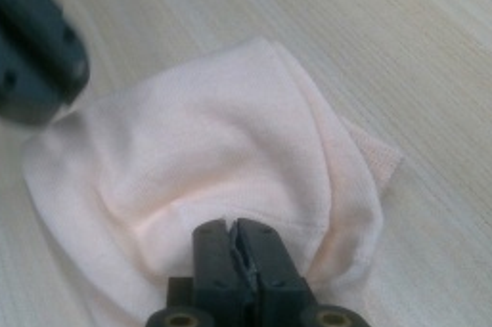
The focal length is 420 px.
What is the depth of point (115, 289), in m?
0.101
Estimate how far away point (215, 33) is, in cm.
15.9
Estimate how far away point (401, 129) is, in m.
0.133
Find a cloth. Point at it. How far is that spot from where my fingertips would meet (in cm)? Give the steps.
Where the fingertips would meet: pixel (225, 249), depth ≈ 11.2 cm
Cloth: pixel (223, 142), depth ≈ 10.2 cm
Forward = object depth − fingertip depth = 10.2 − 11.2 = -1.0 cm
Right of the fingertips ≈ -0.1 cm
Down from the fingertips ≈ -2.7 cm
Distance = √(forward² + right² + down²) = √((-1.0)² + (-0.1)² + (-2.7)²) = 2.9 cm
